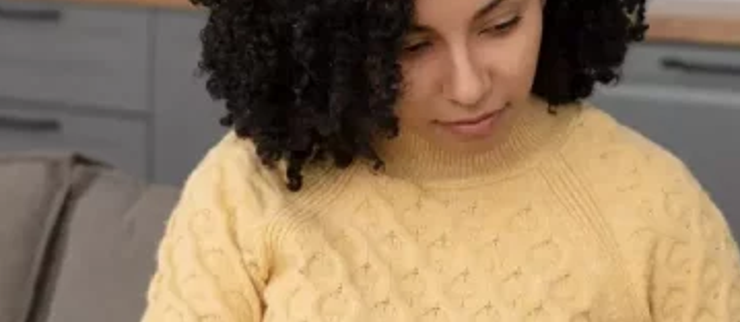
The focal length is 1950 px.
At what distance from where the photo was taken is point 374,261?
1.52 meters

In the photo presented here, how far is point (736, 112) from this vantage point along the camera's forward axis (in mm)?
3159

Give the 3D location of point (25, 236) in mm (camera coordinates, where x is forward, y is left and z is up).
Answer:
(2019, 357, -78)

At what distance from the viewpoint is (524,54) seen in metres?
1.47

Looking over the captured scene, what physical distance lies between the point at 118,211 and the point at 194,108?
1697 mm

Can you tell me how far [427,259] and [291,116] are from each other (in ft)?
0.51

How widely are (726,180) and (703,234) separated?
5.47 ft

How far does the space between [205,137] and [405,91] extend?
220 centimetres

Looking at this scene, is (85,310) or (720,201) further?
(720,201)

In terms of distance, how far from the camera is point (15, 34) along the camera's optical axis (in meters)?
3.85

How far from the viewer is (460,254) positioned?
5.04ft

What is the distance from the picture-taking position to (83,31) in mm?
3771

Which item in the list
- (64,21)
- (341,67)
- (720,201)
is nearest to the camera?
(341,67)

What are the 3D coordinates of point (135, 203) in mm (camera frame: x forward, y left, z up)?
(1967, 237, -43)

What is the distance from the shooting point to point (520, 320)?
151 cm

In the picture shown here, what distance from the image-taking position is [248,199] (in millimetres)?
1539

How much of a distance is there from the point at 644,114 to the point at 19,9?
1.31 meters

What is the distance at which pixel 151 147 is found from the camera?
12.3 feet

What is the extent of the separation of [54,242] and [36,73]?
6.13 ft

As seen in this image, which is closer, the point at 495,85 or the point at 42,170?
the point at 495,85

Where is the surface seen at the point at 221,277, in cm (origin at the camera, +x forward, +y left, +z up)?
(152, 12, -9)

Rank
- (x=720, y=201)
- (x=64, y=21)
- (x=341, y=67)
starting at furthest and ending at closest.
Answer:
(x=64, y=21)
(x=720, y=201)
(x=341, y=67)

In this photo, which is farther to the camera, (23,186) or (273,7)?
(23,186)
